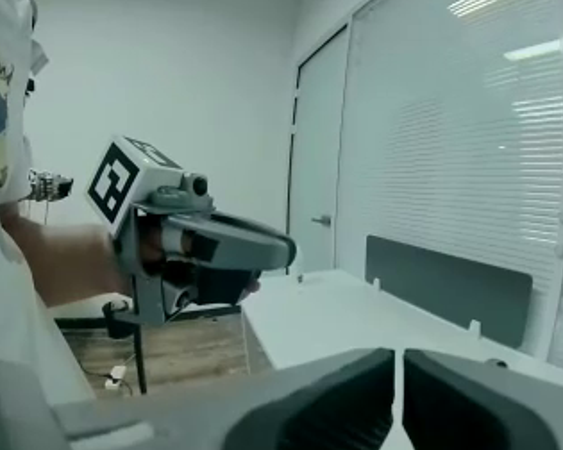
For this image, is the spot at pixel (x=165, y=59) less than 4 m away from the camera? True or false?

True.

Can you tell how far the spot at pixel (x=251, y=124) is from the camera? Round it. Answer in a sentence.

The camera is separated from the spot at pixel (x=251, y=124) by 2.5 m.

camera to the spot at pixel (x=562, y=350) distance pls
Round it. Answer in a sentence.

The spot at pixel (x=562, y=350) has a depth from the camera of 0.4 m.

When you look at this photo, can you tell me which of the two, the spot at pixel (x=243, y=33) or the spot at pixel (x=374, y=27), is positioned farther away from the camera that took it? Answer in a sentence.

Comparing how far the spot at pixel (x=243, y=33) and the spot at pixel (x=374, y=27) are from the camera, the farther is the spot at pixel (x=243, y=33).

how far the spot at pixel (x=358, y=172) from the spot at pixel (x=562, y=350)
Round it. Answer in a sentence.

Measured in 3D, the distance from the spot at pixel (x=358, y=172) to the spot at pixel (x=562, y=350) is 1.2 m.

what depth is the spot at pixel (x=358, y=172) at
Round it. Answer in a sentence.

As far as I can tell, the spot at pixel (x=358, y=172) is 1.4 m from the camera.

